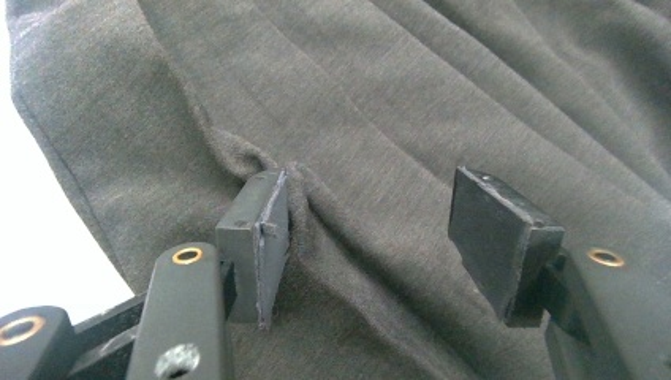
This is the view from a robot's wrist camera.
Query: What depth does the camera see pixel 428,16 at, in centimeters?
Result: 19.5 centimetres
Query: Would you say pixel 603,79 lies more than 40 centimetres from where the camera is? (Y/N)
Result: N
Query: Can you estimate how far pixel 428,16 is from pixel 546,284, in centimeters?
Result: 17.2 centimetres
